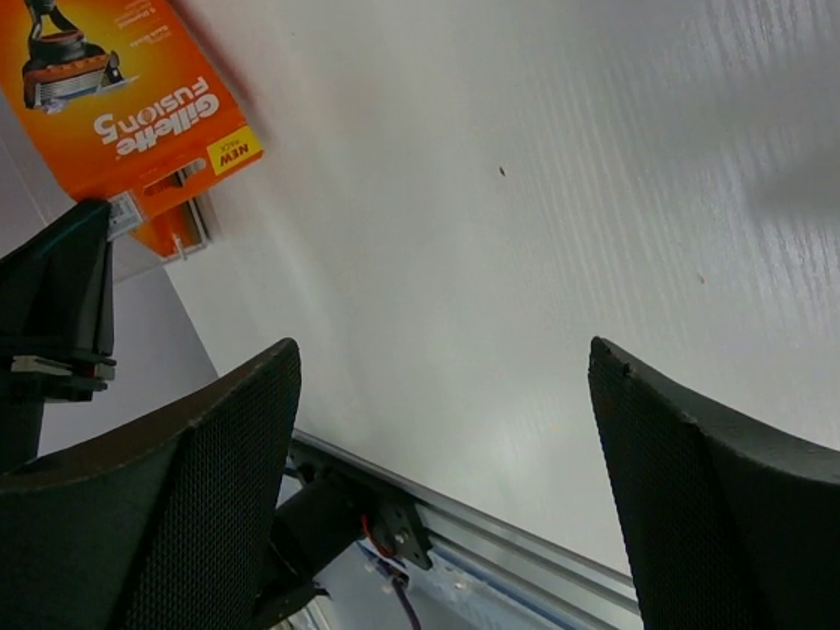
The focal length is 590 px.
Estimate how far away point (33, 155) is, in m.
0.573
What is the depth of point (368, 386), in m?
0.398
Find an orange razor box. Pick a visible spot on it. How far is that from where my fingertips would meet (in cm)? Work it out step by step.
Where the fingertips would meet: pixel (441, 353), depth ≈ 14.9 cm
Orange razor box: pixel (116, 96), depth ≈ 31.7 cm
Forward = object depth − fingertip depth = 31.7 − 14.9 = 16.8 cm
Right of the fingertips ≈ -18.0 cm
Down from the fingertips ≈ -11.6 cm
Distance = √(forward² + right² + down²) = √(16.8² + (-18.0)² + (-11.6)²) = 27.2 cm
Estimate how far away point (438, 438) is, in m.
0.358
